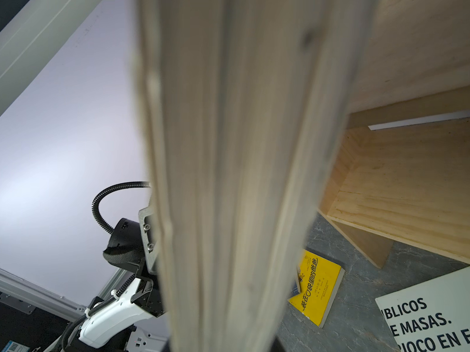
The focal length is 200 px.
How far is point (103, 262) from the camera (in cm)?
68.8
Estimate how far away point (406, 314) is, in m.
0.346
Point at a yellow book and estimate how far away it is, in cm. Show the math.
Location: (321, 274)
Endpoints: (300, 283), (334, 297)
Apparent size = sqrt((334 - 300)^2 + (297 - 283)^2) = 37 px
Real size: about 9.2 cm
Distance from the camera = focal length * real size / apparent size = 200 * 9.2 / 37 = 49.7 cm
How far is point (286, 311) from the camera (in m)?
0.558
